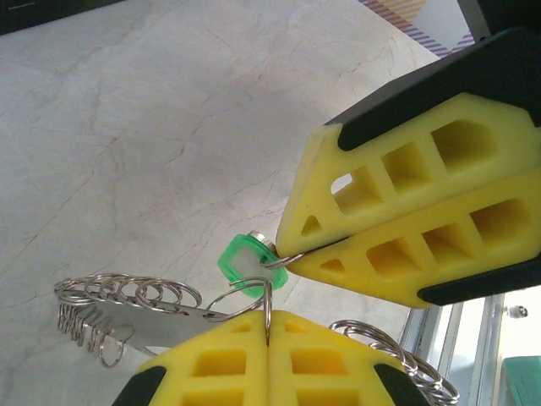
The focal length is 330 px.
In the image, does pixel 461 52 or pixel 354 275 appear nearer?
pixel 461 52

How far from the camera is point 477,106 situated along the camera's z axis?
62mm

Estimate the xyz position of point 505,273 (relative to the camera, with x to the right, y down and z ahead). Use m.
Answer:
(0.052, 0.015, 0.072)

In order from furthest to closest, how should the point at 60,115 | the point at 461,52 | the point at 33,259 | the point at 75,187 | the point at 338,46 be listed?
the point at 338,46 > the point at 60,115 > the point at 75,187 > the point at 33,259 > the point at 461,52

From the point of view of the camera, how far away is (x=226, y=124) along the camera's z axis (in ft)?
1.03

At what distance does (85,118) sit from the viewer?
0.27 metres

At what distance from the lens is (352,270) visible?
3.29 inches

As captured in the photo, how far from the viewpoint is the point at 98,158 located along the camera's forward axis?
25.5cm

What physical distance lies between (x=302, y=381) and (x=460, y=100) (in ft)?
0.20

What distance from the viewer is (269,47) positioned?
1.305 feet

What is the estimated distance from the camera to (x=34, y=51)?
286 millimetres

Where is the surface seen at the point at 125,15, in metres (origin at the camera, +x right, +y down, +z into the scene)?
(-0.147, -0.198, 0.345)

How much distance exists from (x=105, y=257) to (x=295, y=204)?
183mm

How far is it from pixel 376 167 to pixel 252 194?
8.45 inches

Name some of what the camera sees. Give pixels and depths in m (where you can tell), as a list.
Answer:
- keyring (168, 324)
- mint-green key (247, 258): 0.103 m
- tabletop (127, 126): 0.278 m

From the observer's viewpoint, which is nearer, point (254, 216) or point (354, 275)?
point (354, 275)

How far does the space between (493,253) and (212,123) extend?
0.892 feet

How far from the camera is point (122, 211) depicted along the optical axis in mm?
241
